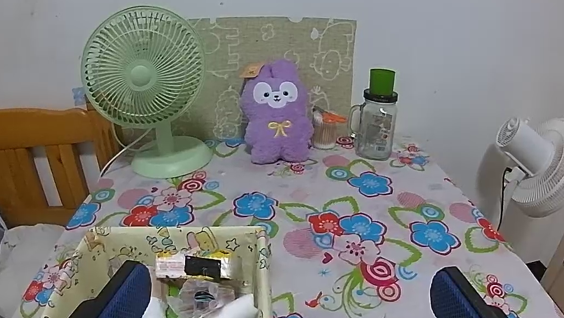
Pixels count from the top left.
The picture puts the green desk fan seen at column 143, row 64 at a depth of 48.3 centimetres.
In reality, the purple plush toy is 12.5 centimetres wide.
